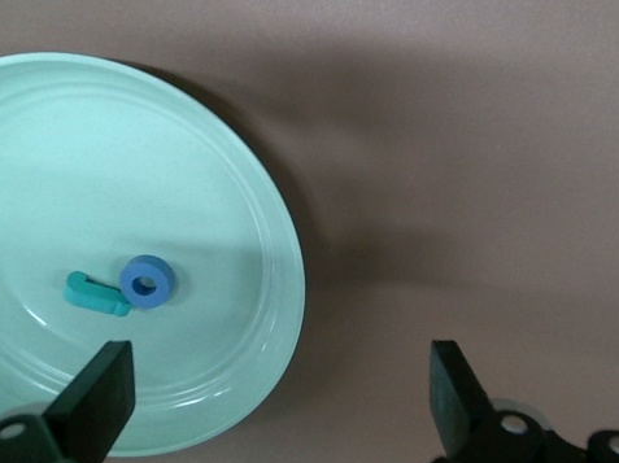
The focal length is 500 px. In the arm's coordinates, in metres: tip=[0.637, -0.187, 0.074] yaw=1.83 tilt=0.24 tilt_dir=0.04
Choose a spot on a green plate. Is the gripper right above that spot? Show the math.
Green plate: pixel (266, 234)
Spot straight below the gripper: (296, 271)
Error right in the picture ≈ -0.014 m
Error up in the picture ≈ 0.011 m
Picture right, in the arm's axes = (cos(yaw), sin(yaw)) = (cos(1.83), sin(1.83)) = (-0.256, 0.967)
Picture up, in the arm's axes = (-sin(yaw), cos(yaw)) = (-0.967, -0.256)
Move = error right × picture right + error up × picture up = -0.014 × (-0.256, 0.967) + 0.011 × (-0.967, -0.256) = (-0.007, -0.016) m
New position = tip + move = (0.637, -0.187) + (-0.007, -0.016) = (0.630, -0.203) m
Distance to move = √((-0.007)² + (-0.016)²) = 0.017 m
Lined up (within 0.02 m)? 0.017 < 0.02, so yes
